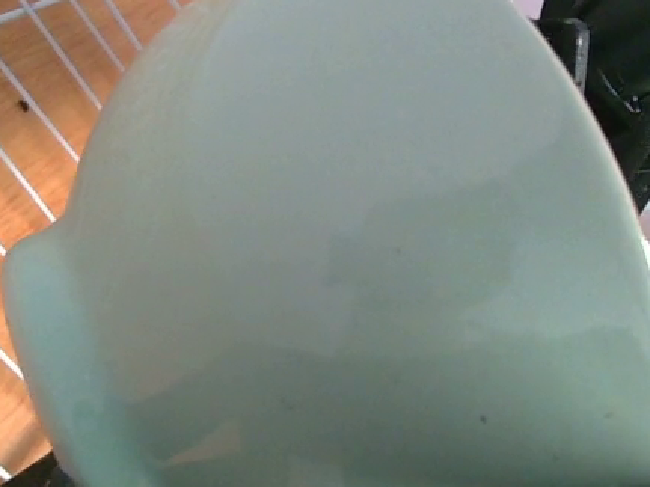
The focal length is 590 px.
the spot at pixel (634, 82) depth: 9.2 inches
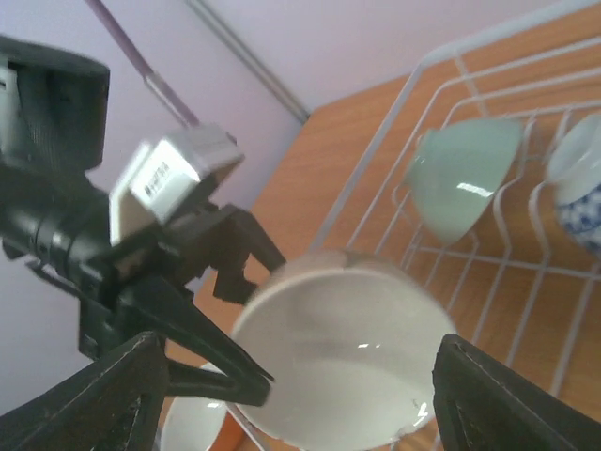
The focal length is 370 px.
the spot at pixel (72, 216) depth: 8.1 inches
